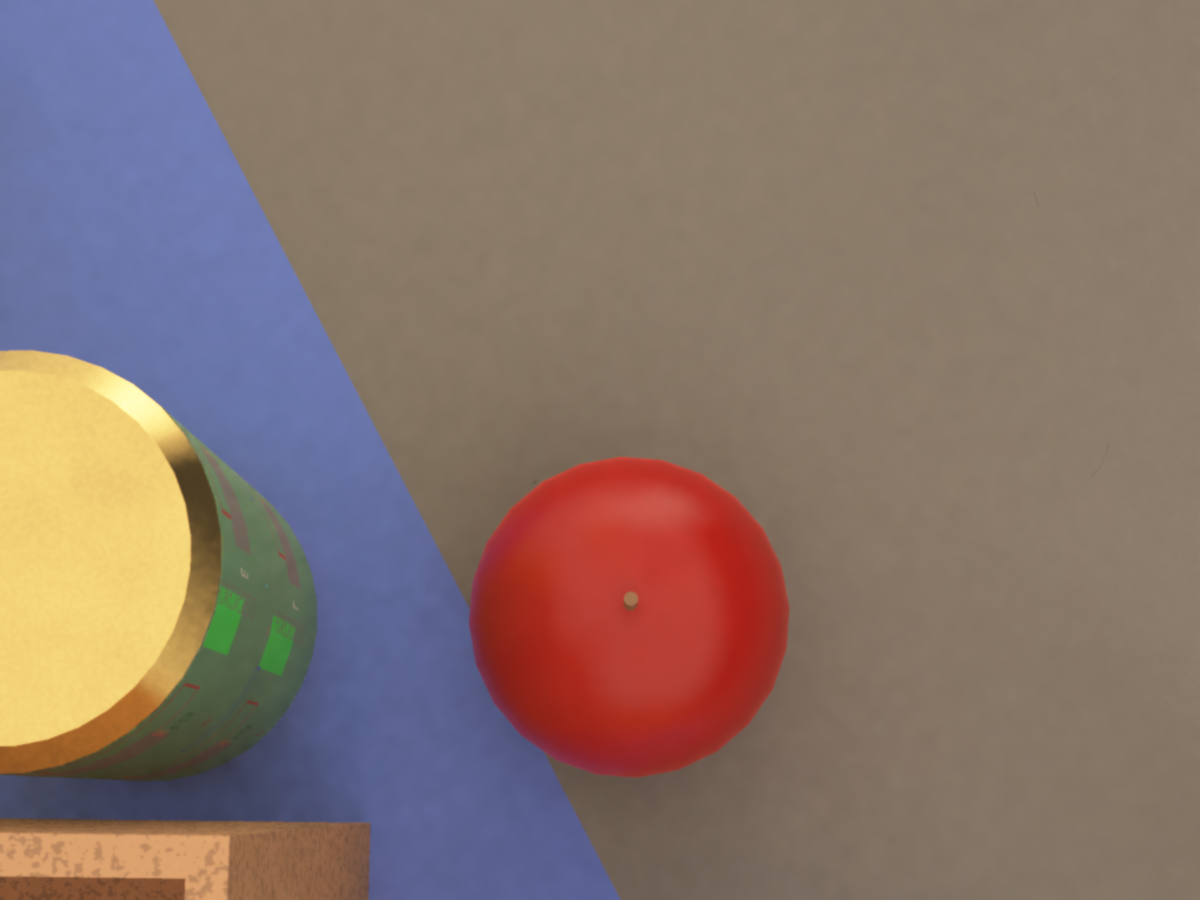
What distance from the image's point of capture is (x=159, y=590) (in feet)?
1.100

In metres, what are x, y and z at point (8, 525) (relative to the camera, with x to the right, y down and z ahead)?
(-0.091, 0.012, 0.337)

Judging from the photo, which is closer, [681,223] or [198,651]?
[198,651]

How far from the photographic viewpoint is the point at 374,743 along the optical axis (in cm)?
45.2

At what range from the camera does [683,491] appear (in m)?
0.413

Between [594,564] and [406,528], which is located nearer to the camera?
[594,564]

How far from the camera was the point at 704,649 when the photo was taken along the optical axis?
0.401 metres

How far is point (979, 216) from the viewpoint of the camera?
0.470 m

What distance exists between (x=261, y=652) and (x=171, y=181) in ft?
0.419

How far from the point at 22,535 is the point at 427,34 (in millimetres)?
181

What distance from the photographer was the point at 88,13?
478 mm

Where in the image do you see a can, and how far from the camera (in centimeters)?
[134,586], 33.5 centimeters

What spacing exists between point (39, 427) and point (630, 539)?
11.4 centimetres

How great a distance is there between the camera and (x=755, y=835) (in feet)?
1.475

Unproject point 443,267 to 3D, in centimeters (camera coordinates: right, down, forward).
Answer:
(-3.3, -3.9, 46.9)

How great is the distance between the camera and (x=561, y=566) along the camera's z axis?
1.323ft
